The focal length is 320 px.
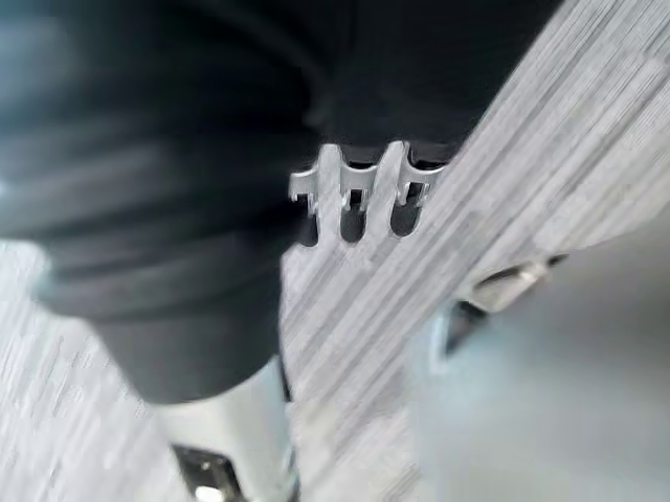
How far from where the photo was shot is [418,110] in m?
0.080

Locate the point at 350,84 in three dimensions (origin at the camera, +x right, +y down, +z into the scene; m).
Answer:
(0.005, -0.039, 0.068)

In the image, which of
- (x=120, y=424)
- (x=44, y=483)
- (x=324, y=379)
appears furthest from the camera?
(x=44, y=483)

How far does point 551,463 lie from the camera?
0.186 m

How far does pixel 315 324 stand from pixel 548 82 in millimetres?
582

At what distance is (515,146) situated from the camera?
505mm

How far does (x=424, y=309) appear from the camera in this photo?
0.571 metres

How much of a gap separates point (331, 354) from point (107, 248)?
642 mm

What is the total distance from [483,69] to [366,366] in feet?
1.997

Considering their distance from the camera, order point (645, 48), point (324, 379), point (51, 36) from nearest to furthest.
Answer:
point (51, 36), point (645, 48), point (324, 379)

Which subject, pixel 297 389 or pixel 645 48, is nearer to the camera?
pixel 645 48

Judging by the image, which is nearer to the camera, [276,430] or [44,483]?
[276,430]

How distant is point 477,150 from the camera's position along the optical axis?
0.528 m

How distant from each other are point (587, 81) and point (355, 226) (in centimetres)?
52.0

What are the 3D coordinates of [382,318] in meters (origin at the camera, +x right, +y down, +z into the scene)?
(0.108, 0.105, 0.607)

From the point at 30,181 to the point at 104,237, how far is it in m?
0.011

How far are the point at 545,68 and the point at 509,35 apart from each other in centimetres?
58.2

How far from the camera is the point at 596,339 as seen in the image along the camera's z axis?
20.4 cm

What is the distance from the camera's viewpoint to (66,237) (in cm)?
4.5

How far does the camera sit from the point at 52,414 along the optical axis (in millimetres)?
1209

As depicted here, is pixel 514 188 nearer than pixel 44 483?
Yes

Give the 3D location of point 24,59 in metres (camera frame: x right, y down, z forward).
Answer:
(-0.039, -0.026, 0.039)

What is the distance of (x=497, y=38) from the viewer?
0.062m
